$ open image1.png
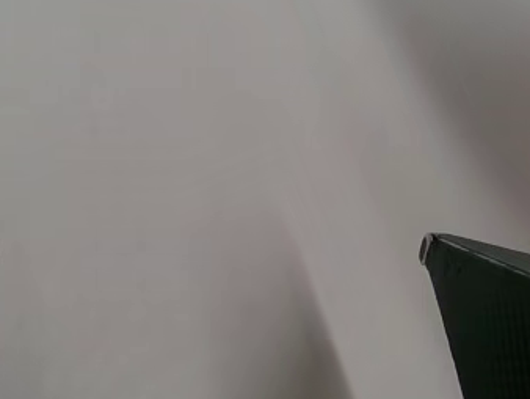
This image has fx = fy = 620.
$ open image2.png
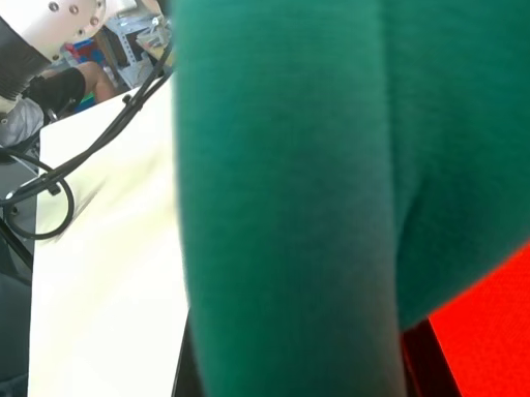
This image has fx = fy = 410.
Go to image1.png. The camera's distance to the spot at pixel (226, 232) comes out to 0.135 meters.
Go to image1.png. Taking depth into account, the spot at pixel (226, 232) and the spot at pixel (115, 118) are 0.038 meters apart.
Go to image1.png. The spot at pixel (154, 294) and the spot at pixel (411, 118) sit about 0.097 meters from each other.
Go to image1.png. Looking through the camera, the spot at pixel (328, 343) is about 0.127 meters away.
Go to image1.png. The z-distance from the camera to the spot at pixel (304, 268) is 0.137 meters.
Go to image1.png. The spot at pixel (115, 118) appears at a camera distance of 0.142 meters.
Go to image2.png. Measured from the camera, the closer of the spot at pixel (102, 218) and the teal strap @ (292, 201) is the teal strap @ (292, 201).
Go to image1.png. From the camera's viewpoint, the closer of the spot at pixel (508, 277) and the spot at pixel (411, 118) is the spot at pixel (508, 277).
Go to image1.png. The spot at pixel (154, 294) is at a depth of 0.120 meters.
